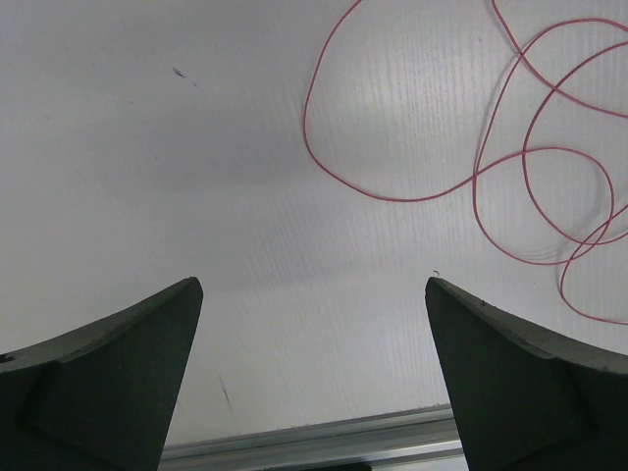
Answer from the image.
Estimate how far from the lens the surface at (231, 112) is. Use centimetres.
about 21.8 centimetres
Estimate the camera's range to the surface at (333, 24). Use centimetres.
about 19.7 centimetres
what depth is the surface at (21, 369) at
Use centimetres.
about 6.6 centimetres
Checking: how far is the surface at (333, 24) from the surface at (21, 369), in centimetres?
about 19.9 centimetres
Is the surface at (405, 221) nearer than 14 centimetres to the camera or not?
no
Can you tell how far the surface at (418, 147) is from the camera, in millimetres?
about 220 millimetres
